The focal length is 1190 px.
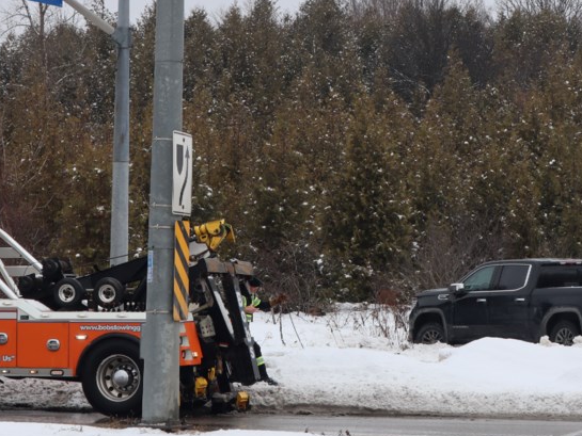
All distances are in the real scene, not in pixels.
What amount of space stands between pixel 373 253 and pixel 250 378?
804 inches

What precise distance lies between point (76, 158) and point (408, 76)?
131ft

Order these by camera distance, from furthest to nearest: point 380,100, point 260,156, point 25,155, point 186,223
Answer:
point 380,100
point 260,156
point 25,155
point 186,223

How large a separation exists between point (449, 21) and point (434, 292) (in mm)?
51836

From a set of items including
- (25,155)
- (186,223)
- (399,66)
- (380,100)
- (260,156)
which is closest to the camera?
(186,223)

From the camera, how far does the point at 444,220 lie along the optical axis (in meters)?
37.9

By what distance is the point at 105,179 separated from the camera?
31.8m

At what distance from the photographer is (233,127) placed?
4451 centimetres

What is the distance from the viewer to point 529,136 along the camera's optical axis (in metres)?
42.3

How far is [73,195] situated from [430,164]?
1318cm

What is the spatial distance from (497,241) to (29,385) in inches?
895

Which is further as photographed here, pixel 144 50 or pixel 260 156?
pixel 144 50

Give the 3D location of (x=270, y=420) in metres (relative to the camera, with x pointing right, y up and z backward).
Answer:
(-0.25, -2.51, -14.73)

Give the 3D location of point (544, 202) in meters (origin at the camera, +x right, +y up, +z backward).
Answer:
(8.20, 0.52, -38.51)

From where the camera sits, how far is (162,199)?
43.8 feet

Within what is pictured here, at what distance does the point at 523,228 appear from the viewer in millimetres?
37683

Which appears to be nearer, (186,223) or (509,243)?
(186,223)

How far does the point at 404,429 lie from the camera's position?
45.7 ft

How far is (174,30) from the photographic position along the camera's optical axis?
13.4 metres

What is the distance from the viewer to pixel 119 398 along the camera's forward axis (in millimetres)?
14579

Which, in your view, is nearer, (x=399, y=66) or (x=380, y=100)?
(x=380, y=100)

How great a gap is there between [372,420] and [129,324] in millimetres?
3269

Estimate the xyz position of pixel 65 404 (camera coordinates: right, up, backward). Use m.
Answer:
(-3.11, -2.58, -16.49)
